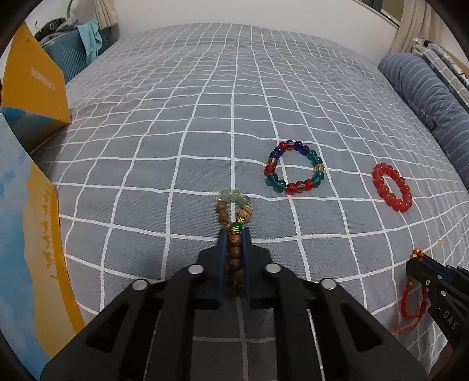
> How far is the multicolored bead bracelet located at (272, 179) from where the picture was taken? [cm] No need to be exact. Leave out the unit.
15
